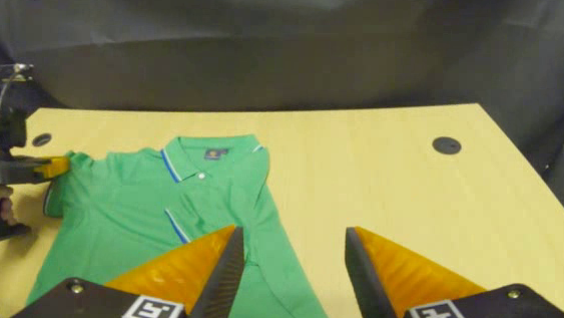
Operator: The point at (130, 4) or the point at (292, 255), farther from camera?
Robot: The point at (130, 4)
Operator: Hey, which is nearer the camera, the point at (187, 87) or the point at (408, 50)?
Robot: The point at (408, 50)
Operator: what depth is the point at (225, 58) at
[millimeters]
Robot: 582 mm
Operator: At what distance from the camera does the point at (425, 67) appear (millimeters)?
Robot: 575 mm
Operator: So how far away from us is the point at (474, 276) in this picture (millimeters)?
Robot: 304 mm
